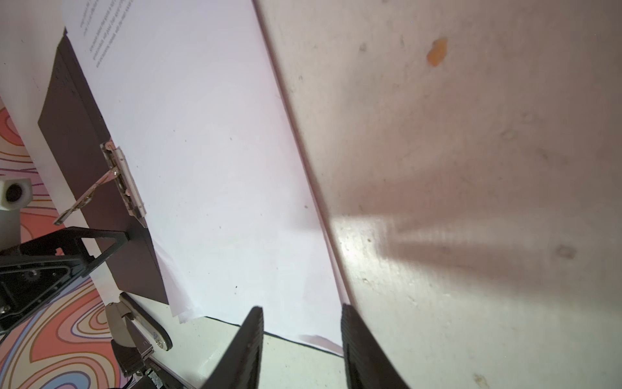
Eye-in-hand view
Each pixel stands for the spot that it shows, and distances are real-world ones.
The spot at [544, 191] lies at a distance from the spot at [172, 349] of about 48.6 cm.
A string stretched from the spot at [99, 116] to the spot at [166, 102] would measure 13.7 cm.
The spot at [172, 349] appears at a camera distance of 36.7 cm.
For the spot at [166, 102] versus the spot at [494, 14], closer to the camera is the spot at [494, 14].
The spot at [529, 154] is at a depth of 7.1 cm.
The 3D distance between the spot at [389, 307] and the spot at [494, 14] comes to 12.1 cm.
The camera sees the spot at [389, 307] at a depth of 11.7 cm.
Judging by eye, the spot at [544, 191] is 7.2 cm from the camera.
